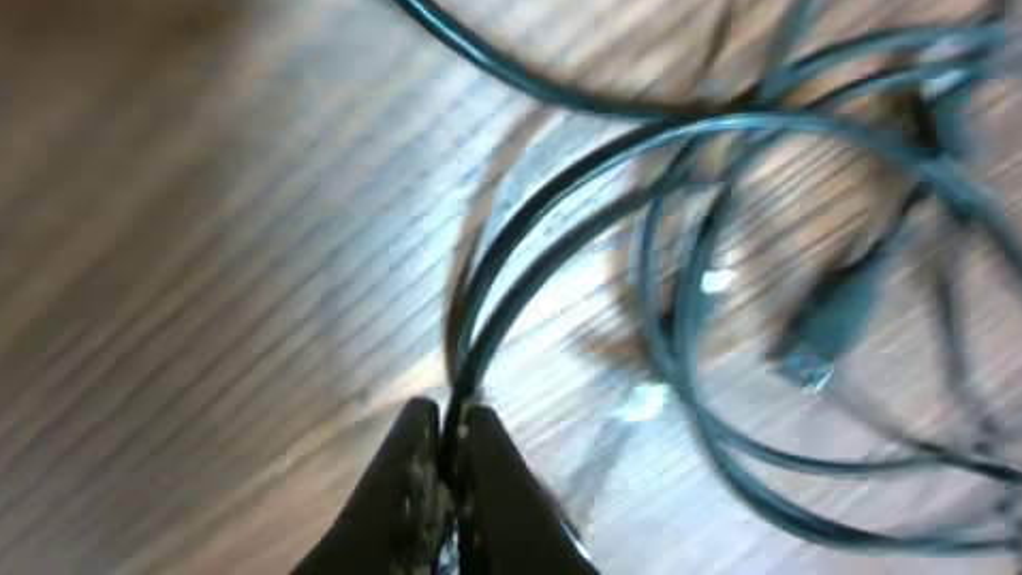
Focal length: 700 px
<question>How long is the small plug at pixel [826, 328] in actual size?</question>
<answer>It comes to about 51 millimetres.</answer>
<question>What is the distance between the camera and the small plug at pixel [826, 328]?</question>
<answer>The depth is 203 millimetres.</answer>
